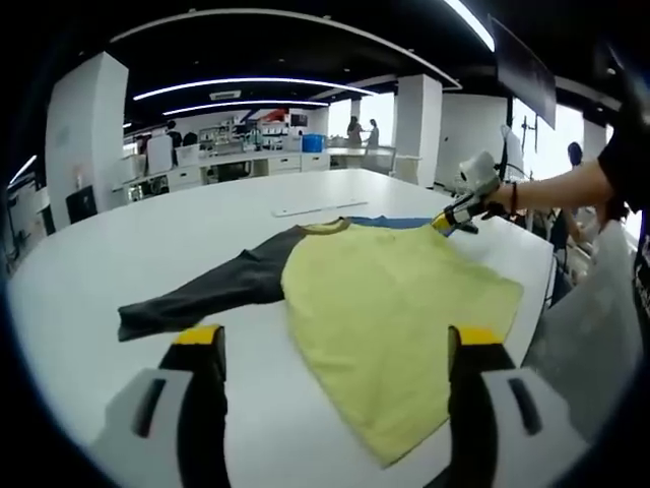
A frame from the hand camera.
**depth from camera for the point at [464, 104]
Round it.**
3.82 m

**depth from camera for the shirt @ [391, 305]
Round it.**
0.27 m

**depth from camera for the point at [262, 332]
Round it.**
0.22 m

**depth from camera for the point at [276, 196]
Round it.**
0.71 m

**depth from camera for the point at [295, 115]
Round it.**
4.90 m

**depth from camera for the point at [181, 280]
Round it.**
0.29 m

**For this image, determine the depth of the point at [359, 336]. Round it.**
0.23 m

